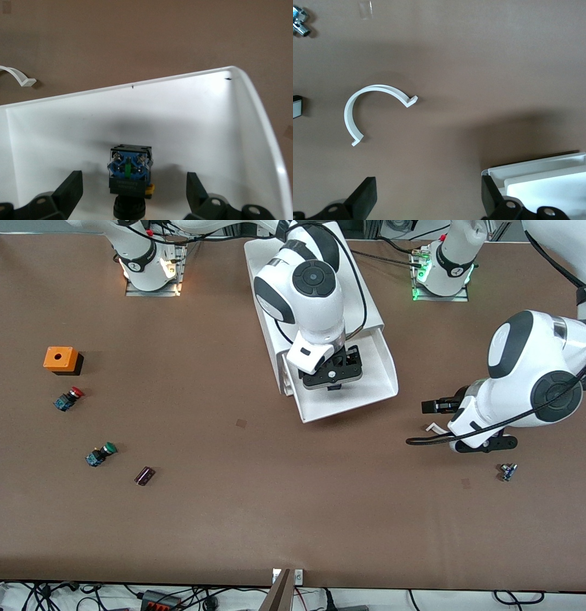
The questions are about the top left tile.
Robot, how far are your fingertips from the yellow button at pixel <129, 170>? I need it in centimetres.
1.9
